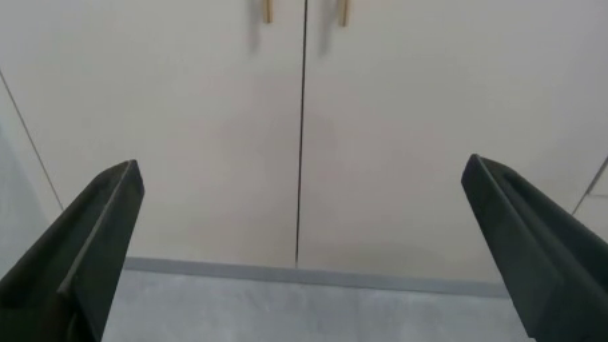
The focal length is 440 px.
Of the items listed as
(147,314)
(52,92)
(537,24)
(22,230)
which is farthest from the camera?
(147,314)

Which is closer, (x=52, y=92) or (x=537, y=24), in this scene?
(x=537, y=24)

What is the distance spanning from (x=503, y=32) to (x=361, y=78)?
16.2 centimetres

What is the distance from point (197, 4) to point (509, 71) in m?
0.373

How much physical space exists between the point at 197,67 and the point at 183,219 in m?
0.277

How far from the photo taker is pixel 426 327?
814 millimetres

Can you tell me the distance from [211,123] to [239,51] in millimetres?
113

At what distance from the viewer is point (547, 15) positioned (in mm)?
488

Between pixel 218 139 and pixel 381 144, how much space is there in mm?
226

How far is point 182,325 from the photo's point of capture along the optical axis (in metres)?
0.787

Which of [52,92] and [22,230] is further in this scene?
[22,230]

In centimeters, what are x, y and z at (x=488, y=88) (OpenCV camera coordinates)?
(22.2, -9.9, 54.4)

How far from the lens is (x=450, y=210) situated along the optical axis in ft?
2.188

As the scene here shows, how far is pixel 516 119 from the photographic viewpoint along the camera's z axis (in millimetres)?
568

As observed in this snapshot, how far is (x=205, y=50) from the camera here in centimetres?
52.4

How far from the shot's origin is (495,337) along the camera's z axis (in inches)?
31.85

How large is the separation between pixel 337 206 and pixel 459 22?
0.308 metres

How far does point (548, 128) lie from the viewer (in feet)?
1.885

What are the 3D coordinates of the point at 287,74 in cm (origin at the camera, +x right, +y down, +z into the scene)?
(-2.2, -12.0, 54.1)

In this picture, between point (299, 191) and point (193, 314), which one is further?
point (193, 314)

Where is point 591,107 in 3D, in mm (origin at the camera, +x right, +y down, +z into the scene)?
(351, -77, 554)

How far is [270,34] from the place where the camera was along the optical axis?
51.0 centimetres

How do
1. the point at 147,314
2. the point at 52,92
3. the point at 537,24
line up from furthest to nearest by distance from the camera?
the point at 147,314 → the point at 52,92 → the point at 537,24
